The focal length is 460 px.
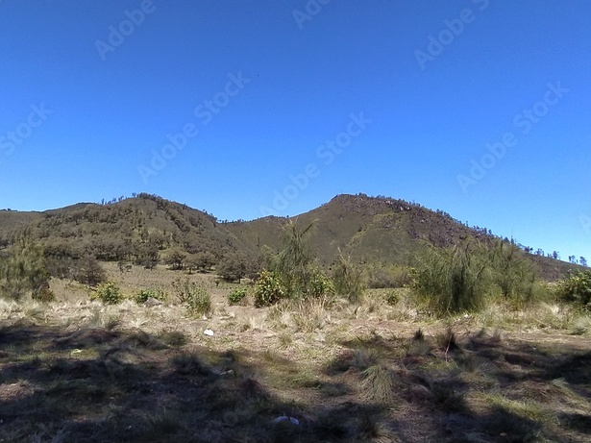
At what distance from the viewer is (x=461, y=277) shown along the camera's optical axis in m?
11.7

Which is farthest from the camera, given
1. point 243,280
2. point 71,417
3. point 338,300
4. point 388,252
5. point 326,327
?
point 388,252

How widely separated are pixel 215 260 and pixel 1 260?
1993 inches

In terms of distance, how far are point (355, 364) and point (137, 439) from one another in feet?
9.68

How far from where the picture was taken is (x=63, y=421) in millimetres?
3519

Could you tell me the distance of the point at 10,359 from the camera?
544 cm

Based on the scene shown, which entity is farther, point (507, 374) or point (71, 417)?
point (507, 374)

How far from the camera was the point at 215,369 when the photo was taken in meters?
5.44

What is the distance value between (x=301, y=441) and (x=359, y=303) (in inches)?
377

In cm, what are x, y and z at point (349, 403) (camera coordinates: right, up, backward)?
(49, -170, -440)

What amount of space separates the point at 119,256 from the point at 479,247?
71.1 m

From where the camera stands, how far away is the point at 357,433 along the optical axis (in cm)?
360

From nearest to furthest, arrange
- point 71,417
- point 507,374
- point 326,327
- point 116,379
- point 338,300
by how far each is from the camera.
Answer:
point 71,417, point 116,379, point 507,374, point 326,327, point 338,300

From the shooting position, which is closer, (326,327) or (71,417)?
(71,417)

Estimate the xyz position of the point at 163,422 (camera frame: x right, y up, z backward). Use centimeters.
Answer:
(-103, -156, -351)

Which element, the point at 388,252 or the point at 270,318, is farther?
the point at 388,252

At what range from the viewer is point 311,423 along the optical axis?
382 cm

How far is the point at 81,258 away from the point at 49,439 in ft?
216

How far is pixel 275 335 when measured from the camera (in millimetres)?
7706

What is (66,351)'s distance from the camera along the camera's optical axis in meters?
6.07

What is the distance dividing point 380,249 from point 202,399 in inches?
2845

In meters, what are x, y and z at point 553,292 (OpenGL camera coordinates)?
(6.95, -1.95, -13.40)

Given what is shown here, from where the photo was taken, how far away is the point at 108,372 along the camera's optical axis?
4955 millimetres
